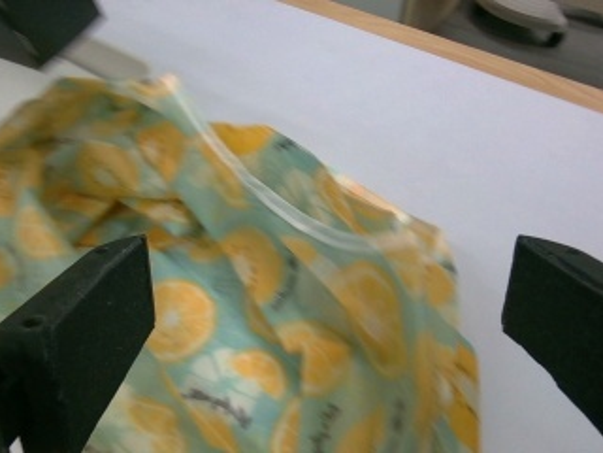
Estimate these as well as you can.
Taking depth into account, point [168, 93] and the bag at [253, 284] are 11.9 cm apart.
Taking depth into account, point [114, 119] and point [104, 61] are 16.8 cm apart.
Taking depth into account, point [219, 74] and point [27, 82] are 17.9 cm apart.
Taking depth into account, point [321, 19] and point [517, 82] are 22.0 cm apart.
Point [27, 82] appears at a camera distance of 37.5 cm.
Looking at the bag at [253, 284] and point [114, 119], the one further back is point [114, 119].
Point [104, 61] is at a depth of 37.3 cm.
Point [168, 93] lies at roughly 23.1 cm from the camera.
